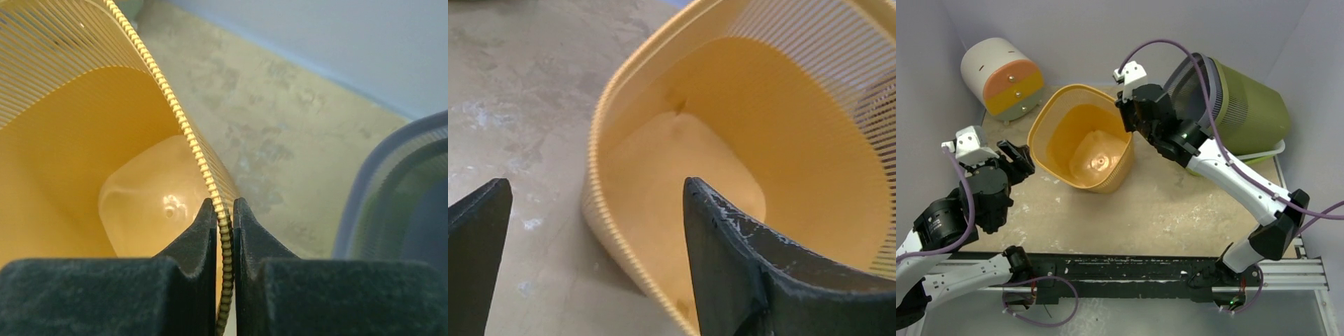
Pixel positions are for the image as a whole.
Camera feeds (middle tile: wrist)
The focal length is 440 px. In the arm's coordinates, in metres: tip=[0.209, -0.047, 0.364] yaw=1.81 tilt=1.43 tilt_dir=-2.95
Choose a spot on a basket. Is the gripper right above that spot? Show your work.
Basket: at (792, 131)
Spot straight below the gripper: (489, 324)
Error right in the image ≈ 0.237 m
Error up in the image ≈ 0.152 m
Image right, in the arm's axes = (cos(yaw), sin(yaw)) = (cos(1.81), sin(1.81)) = (-0.237, 0.972)
Image up, in the arm's axes = (-sin(yaw), cos(yaw)) = (-0.972, -0.237)
Move = error right × image right + error up × image up = 0.237 × (-0.237, 0.972) + 0.152 × (-0.972, -0.237) = (-0.204, 0.194) m
Goal = tip + move = (0.209, -0.047) + (-0.204, 0.194) = (0.005, 0.147) m
Length of the move = √((-0.204)² + 0.194²) = 0.282 m
Lined up (within 0.02 m)? 0.282 ≥ 0.02, so no
